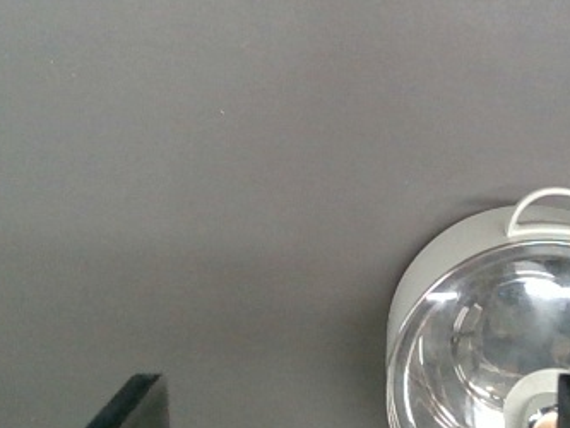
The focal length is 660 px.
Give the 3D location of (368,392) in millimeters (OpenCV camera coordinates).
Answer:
(83, 173, 650)

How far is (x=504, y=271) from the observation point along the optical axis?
575 millimetres

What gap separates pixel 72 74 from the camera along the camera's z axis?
25.15 inches

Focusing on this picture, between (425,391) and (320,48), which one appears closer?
(425,391)

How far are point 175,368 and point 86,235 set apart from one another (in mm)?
154

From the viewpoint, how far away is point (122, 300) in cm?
67.6

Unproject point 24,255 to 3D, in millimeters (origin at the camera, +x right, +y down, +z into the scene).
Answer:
(-245, 38, 685)

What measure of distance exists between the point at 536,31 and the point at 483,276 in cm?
22.2

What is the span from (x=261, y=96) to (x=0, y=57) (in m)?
0.24

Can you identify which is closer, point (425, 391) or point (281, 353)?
point (425, 391)

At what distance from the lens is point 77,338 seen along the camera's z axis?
0.69 metres

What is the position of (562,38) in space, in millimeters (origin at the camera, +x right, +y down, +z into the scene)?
(245, -155, 548)

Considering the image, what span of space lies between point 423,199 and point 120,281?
0.985 ft

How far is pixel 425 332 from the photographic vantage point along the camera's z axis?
55.9 centimetres

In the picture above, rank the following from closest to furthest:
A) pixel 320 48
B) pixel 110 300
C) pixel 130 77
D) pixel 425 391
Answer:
pixel 425 391 → pixel 320 48 → pixel 130 77 → pixel 110 300

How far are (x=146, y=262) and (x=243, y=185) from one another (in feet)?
0.40

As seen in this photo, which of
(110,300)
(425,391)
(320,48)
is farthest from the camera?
(110,300)

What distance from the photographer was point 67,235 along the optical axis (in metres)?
0.67

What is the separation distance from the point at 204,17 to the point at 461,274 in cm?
32.3

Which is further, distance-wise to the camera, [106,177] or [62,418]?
[62,418]

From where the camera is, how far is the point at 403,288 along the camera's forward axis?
1.891 feet

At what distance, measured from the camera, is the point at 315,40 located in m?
0.59

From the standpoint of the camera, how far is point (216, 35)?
1.988 ft
